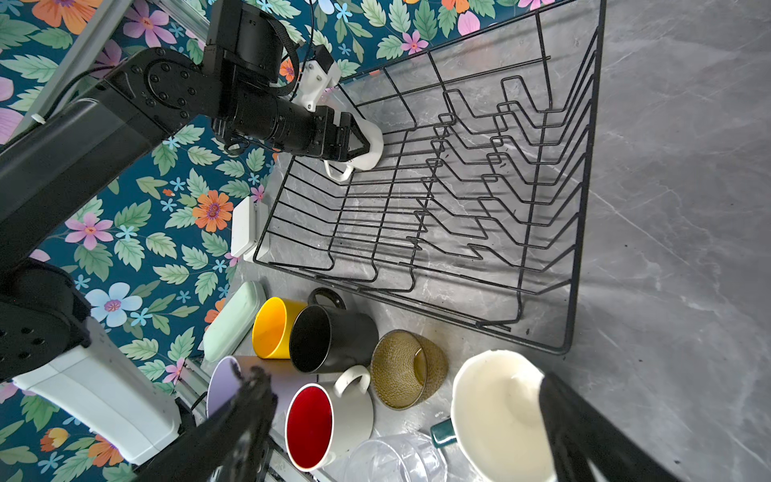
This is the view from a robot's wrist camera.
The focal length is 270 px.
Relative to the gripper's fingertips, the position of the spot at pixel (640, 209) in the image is higher.
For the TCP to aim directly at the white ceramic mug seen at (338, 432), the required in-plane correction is 7.1 cm to the left and 24.0 cm down.
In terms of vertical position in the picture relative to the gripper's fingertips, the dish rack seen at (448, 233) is further up.
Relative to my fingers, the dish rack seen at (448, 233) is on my right.
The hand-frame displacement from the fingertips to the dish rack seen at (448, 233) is 7.1 cm to the right, 9.1 cm down and 29.1 cm forward.
